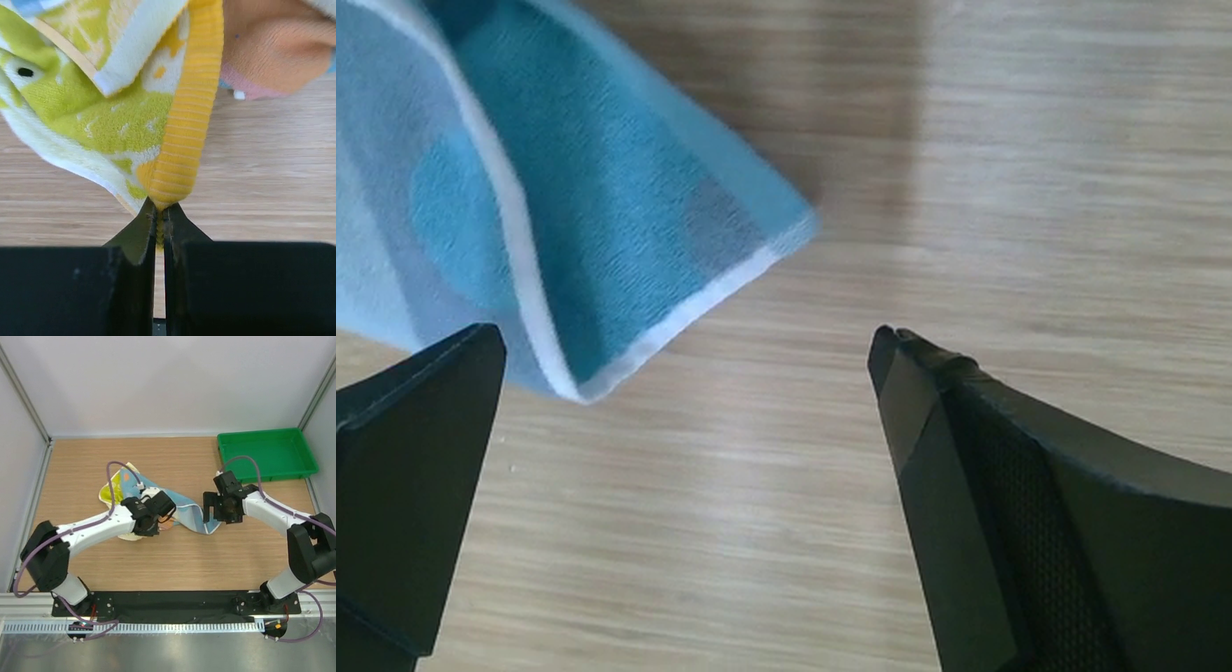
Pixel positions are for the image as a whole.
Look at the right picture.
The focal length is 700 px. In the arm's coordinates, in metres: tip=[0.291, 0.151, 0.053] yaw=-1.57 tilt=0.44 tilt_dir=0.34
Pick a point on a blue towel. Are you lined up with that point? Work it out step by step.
Blue towel: at (395, 128)
Going straight down, the gripper lands at: (694, 304)
Gap right in the image ≈ -0.067 m
Gap up in the image ≈ 0.038 m
Image right, in the arm's axes = (cos(yaw), sin(yaw)) = (cos(-1.57), sin(-1.57)) = (0.001, -1.000)
Image up, in the arm's axes = (-sin(yaw), cos(yaw)) = (1.000, 0.001)
Move = gap right × image right + gap up × image up = -0.067 × (0.001, -1.000) + 0.038 × (1.000, 0.001) = (0.038, 0.067) m
New position = tip + move = (0.291, 0.151) + (0.038, 0.067) = (0.329, 0.218) m
Distance to move = √(0.038² + 0.067²) = 0.077 m
Lined up (within 0.02 m)? 0.077 ≥ 0.02, so no
